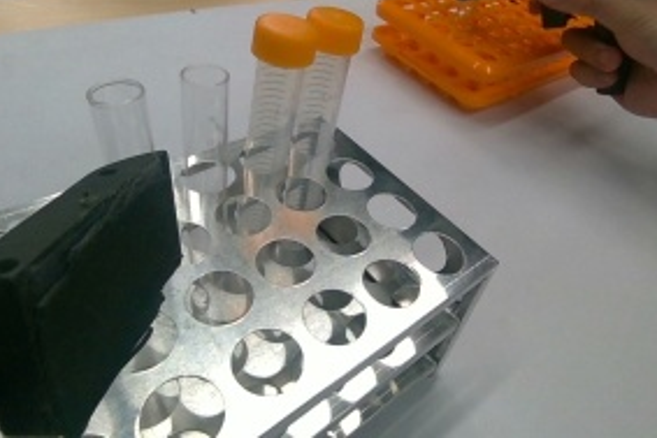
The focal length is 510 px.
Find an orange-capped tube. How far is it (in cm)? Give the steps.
Pixel: (340, 26)
Opposite edges: (316, 180), (337, 7)
Apparent size = √((337 − 316)² + (180 − 7)²) = 174 px
Real size ≈ 6.4 cm
Depth = focal length × real size ÷ apparent size = 510 × 6.4 ÷ 174 = 18.8 cm
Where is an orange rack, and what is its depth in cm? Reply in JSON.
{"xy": [474, 47], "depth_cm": 38.8}
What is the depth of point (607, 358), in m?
0.248
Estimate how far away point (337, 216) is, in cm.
17.8
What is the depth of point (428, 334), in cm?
18.7
